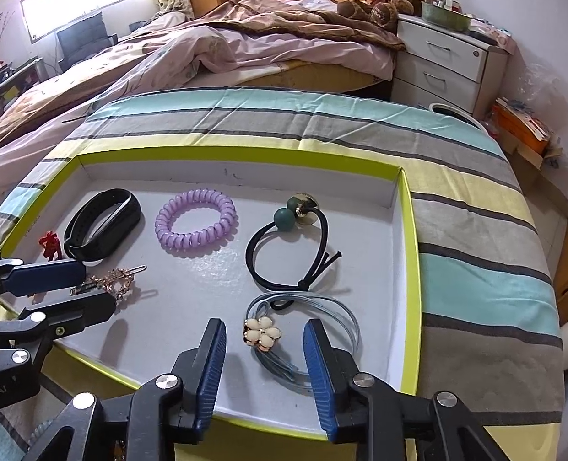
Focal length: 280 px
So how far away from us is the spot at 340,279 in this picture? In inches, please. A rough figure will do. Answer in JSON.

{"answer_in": 6}

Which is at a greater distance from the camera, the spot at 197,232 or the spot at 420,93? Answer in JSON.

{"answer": "spot at 420,93"}

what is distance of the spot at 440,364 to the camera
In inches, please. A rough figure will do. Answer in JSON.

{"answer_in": 5}

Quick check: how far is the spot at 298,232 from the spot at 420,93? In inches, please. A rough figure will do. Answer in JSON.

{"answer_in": 45}

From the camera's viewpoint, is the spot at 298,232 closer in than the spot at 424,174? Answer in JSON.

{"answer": true}

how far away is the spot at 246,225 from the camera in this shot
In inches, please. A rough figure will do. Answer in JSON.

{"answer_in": 7}

